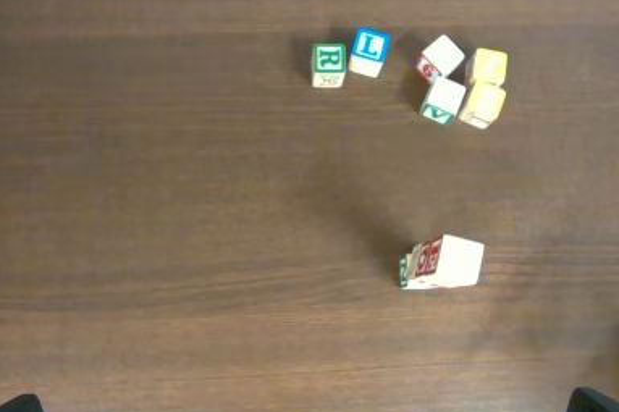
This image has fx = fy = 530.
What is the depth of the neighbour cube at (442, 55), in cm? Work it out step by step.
Actual span: about 4.1 cm
Edge pixels: (423, 75), (455, 43)
Span in the image = sqrt((455 - 423)^2 + (75 - 43)^2) = 45 px
Distance = focal length * actual span / span in the image = 530 * 4.1 / 45 = 48.3 cm
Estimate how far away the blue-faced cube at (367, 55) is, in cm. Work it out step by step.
Actual span: about 4.0 cm
Edge pixels: (363, 73), (375, 31)
Span in the image = sqrt((375 - 363)^2 + (73 - 31)^2) = 44 px
Distance = focal length * actual span / span in the image = 530 * 4.0 / 44 = 48.2 cm
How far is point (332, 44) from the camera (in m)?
0.528
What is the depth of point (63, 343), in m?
0.464
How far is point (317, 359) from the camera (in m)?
0.475
